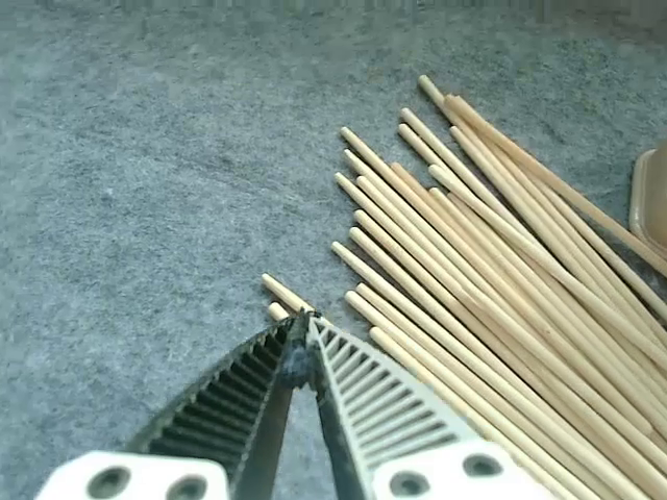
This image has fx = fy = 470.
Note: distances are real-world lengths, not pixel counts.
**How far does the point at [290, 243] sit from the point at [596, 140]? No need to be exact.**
18cm

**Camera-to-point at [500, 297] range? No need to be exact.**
21cm

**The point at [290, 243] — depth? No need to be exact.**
22cm

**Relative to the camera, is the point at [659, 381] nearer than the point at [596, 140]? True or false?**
True

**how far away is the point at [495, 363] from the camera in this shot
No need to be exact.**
20cm

